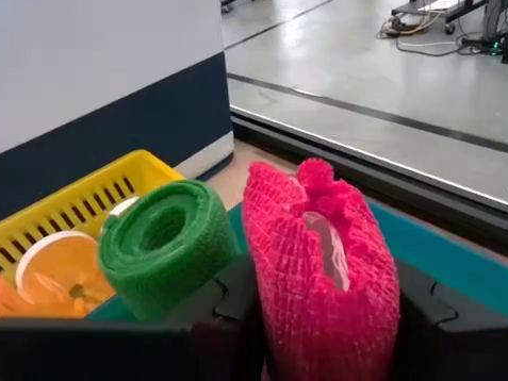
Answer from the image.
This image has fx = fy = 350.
Determine whether the teal tray at [493, 280] is within 200 mm of the end-effector fingertips. True or false?

true

How far in the gripper's pointing direction does the orange bottles at [58, 268] lie beyond the fingertips?

Approximately 65 mm.

Shift needed to aim at the orange bottles at [58, 268], excluding any forward motion?

132 mm to the left and 50 mm down, roughly.

Checking: how far is the red roll at [318, 263] from my camera right now?

That's 68 mm.

